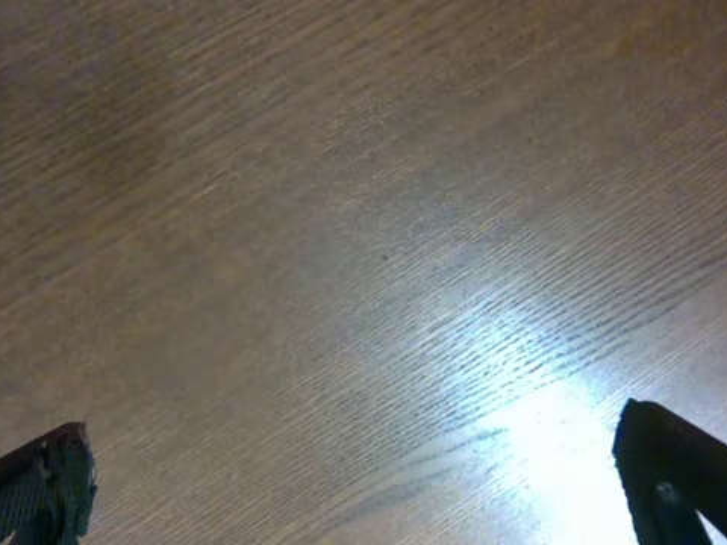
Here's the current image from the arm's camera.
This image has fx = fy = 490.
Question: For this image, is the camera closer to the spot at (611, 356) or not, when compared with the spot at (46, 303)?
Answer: No.

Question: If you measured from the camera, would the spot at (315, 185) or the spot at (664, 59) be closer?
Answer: The spot at (315, 185).

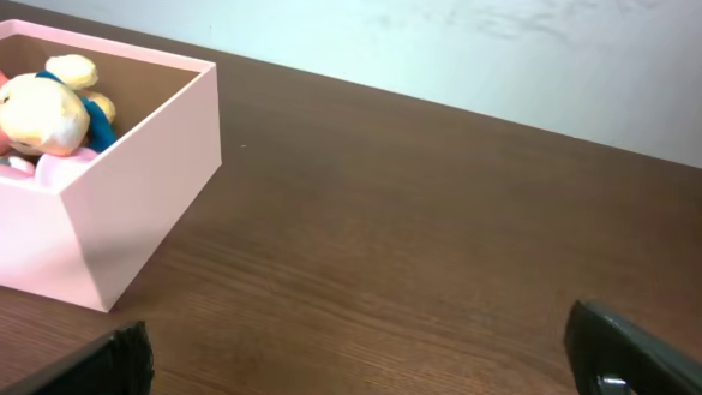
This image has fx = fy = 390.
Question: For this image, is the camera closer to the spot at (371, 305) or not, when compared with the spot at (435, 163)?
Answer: Yes.

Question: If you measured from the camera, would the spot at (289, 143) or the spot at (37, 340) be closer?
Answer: The spot at (37, 340).

